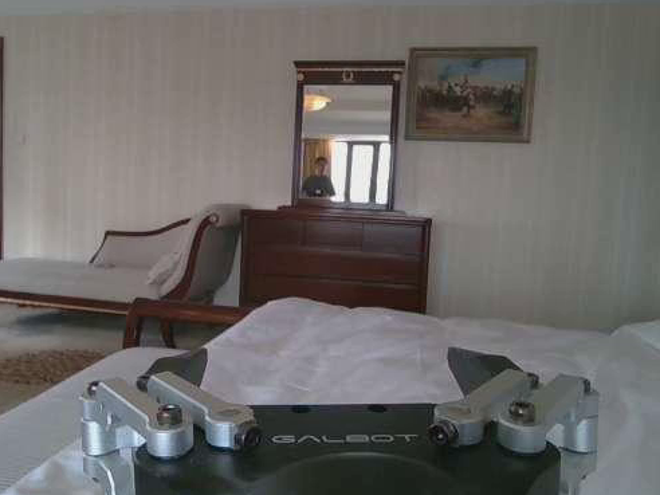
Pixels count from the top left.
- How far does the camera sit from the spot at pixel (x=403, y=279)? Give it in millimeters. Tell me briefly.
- Seen from the camera, the spot at pixel (x=403, y=279) lies at a depth of 3159mm.
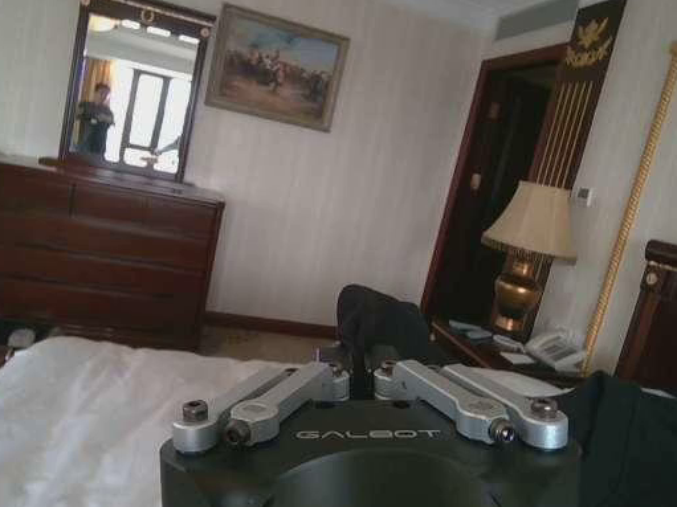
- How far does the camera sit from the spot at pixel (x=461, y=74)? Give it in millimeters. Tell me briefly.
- Seen from the camera, the spot at pixel (x=461, y=74) lies at a depth of 3496mm.
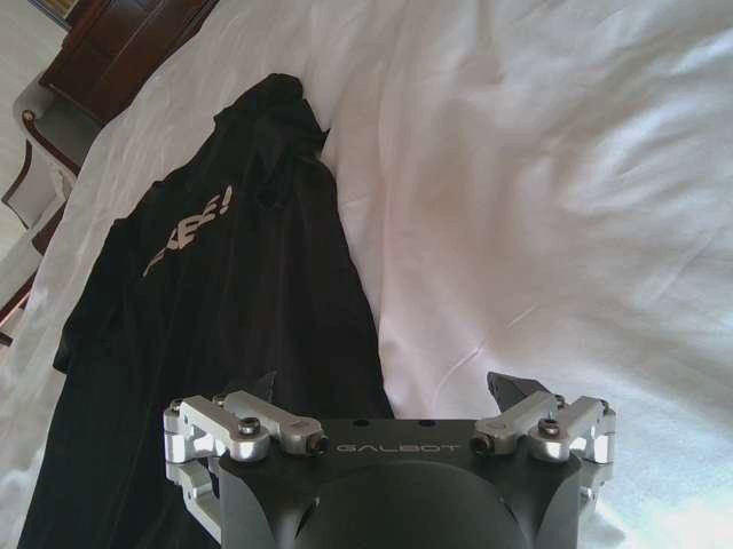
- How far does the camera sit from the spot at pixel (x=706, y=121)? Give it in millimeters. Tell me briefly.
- Seen from the camera, the spot at pixel (x=706, y=121) lies at a depth of 233mm.
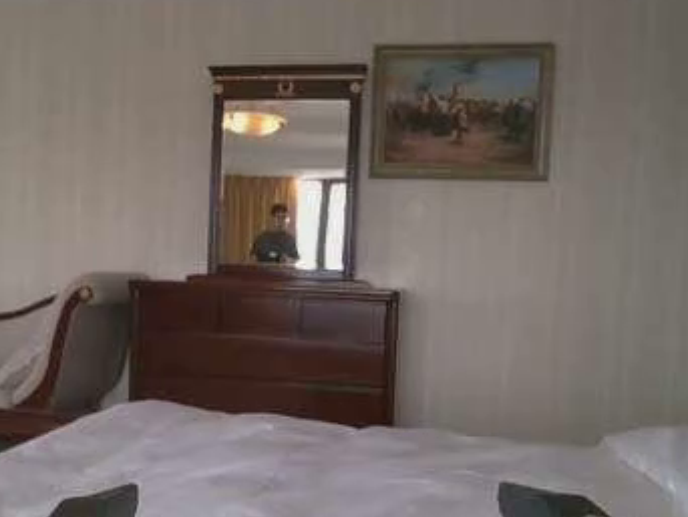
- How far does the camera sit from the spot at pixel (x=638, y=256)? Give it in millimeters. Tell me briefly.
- Seen from the camera, the spot at pixel (x=638, y=256) lies at a depth of 3582mm.
